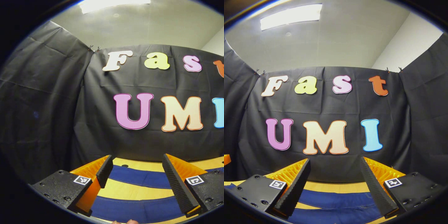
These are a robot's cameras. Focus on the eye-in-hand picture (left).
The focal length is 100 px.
lens-to-spot at pixel <142, 136> distance: 71.7 centimetres
depth order the spot at pixel <138, 60> vs the spot at pixel <102, 184> - farther: the spot at pixel <138, 60>
camera-to-spot at pixel <210, 148> distance: 46.8 centimetres
distance between the spot at pixel <187, 48> and the spot at pixel <158, 151>: 130.0 centimetres
the spot at pixel <158, 151> distance from viewpoint: 66.6 centimetres
spatial distance the spot at pixel <142, 136> to the spot at pixel <84, 99>: 66.5 centimetres
Euclidean distance the spot at pixel <102, 184> to the spot at pixel <138, 60>: 106.4 centimetres
